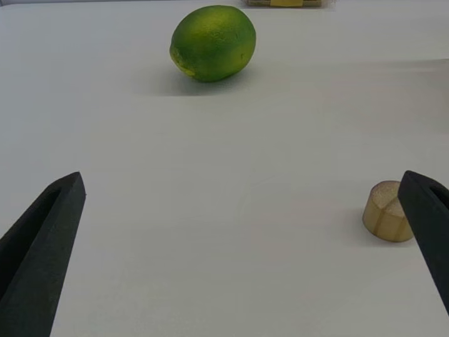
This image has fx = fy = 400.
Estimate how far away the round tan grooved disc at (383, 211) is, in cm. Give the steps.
True size ≈ 3.5 cm
Edge pixels: (376, 184), (391, 242)
Apparent size = sqrt((391 - 376)^2 + (242 - 184)^2) = 60 px
Depth = focal length * true size / apparent size = 400 * 3.5 / 60 = 23.3 cm
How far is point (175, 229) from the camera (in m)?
0.245
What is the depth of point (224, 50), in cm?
34.7
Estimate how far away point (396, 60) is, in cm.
41.3
